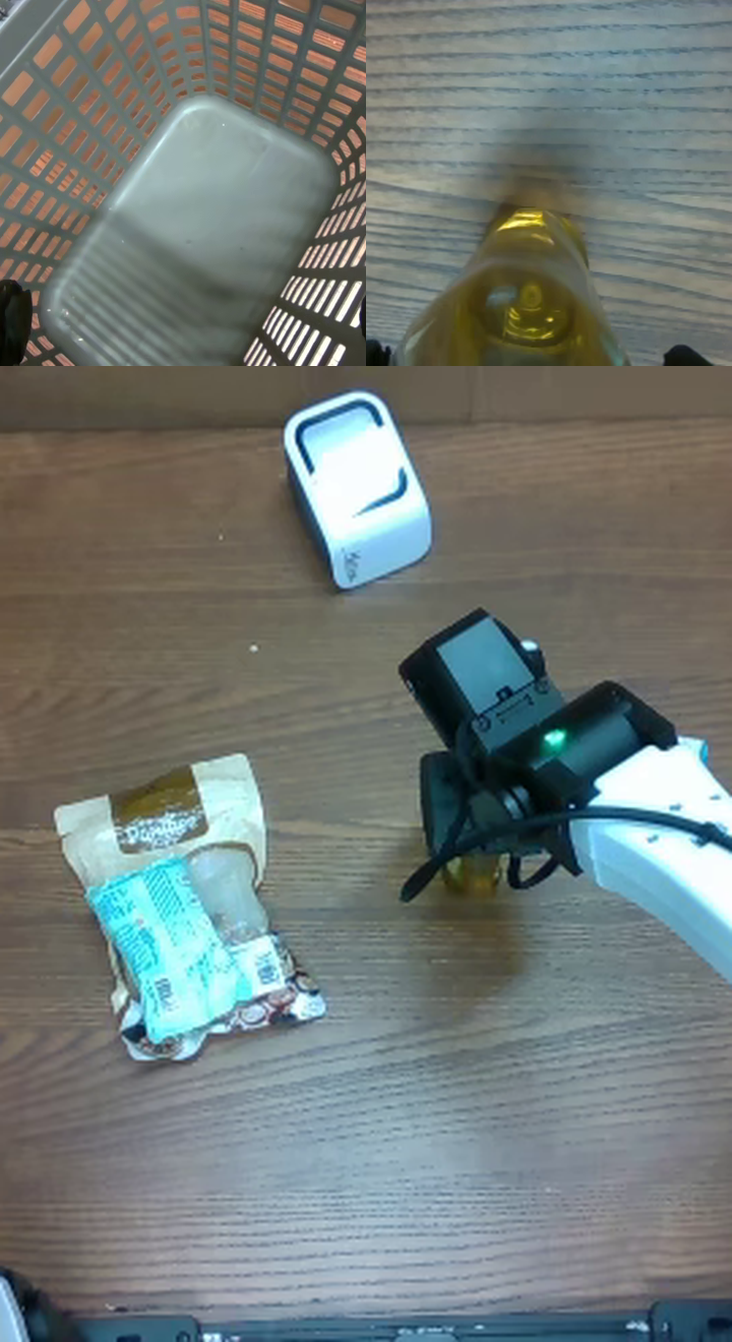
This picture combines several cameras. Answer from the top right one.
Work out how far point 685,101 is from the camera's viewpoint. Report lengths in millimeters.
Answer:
About 193 millimeters.
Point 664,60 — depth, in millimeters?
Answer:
Point 664,60 sits about 192 millimeters away.
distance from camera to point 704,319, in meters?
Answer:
Maybe 0.196 meters.
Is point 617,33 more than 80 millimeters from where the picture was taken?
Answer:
Yes.
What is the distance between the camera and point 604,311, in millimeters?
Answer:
The camera is 194 millimeters from point 604,311.
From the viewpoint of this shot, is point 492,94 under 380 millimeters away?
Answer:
Yes.
